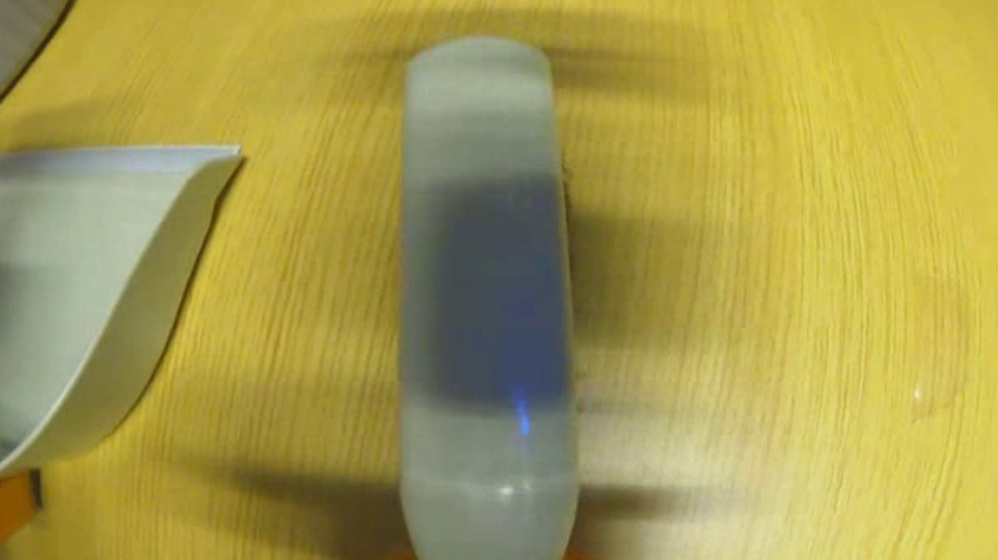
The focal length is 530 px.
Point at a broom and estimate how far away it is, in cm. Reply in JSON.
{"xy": [489, 299], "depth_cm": 10.4}
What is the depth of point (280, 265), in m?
0.162
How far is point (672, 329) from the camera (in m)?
0.144
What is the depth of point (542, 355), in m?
0.104
